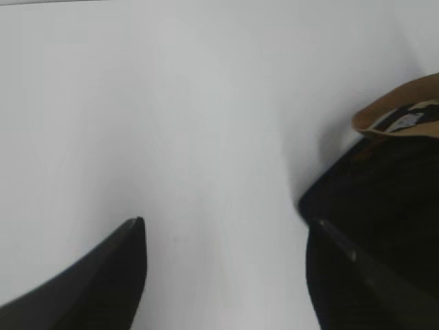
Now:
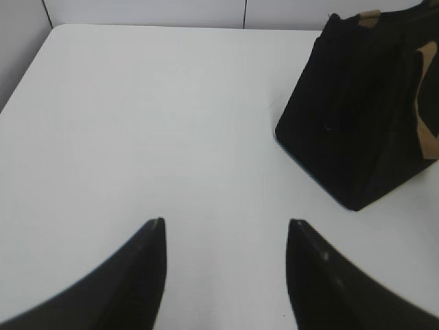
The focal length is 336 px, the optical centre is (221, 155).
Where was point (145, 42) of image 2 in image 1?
[89, 36]
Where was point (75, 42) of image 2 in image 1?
out of view
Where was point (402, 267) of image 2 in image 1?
out of view
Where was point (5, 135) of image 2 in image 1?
out of view
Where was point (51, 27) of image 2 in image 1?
out of view
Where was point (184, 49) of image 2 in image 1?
[150, 40]
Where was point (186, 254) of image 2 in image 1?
out of view
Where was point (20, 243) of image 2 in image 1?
out of view
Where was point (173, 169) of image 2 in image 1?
[173, 298]
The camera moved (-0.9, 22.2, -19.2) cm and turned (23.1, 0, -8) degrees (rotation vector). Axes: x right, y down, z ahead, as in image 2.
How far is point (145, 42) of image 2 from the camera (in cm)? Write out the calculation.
Same point in image 1: (89, 36)
Lens distortion: small
Corrected for the turn = (89, 36) rotated by (-23.1, 0, 8) degrees = (105, 160)
Parallax in y = 160 − 42 = 118 px
Pixels from centre = 160 − 155 = 5 px
Depth = (focal length × move down − pixels from centre × move ahead) ÷ parallax = (336 × 22.2 − 5 × (-19.2)) ÷ 118 = (7459.2 − (-96)) ÷ 118 = 7555.2 ÷ 118 = 64.0 cm
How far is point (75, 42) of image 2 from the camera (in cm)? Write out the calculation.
Same point in image 1: out of view, so can't triangulate
Depth by eye ≈ 63.1 cm
